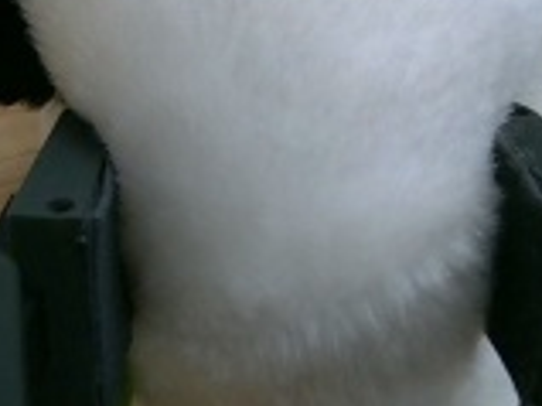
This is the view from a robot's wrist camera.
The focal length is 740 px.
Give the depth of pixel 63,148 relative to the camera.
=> 8.5 centimeters
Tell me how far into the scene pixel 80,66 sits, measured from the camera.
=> 9.2 centimeters
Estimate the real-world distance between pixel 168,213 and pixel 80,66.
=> 2.2 centimeters
